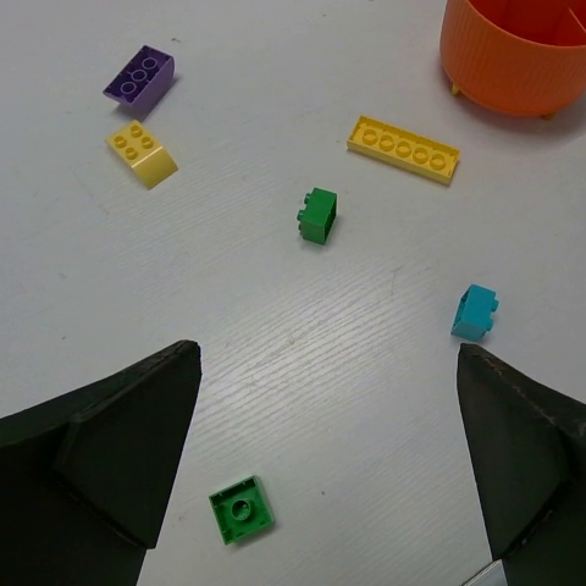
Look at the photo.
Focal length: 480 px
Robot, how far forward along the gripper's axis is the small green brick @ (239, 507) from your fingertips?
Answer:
1.0 cm
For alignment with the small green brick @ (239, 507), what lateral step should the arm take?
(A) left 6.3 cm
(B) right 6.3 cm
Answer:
(A) left 6.3 cm
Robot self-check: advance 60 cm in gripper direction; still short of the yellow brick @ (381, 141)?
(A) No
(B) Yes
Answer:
(A) No
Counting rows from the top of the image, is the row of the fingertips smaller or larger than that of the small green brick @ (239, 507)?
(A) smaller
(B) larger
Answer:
(A) smaller
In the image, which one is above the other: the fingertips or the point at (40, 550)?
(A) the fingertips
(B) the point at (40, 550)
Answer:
(A) the fingertips
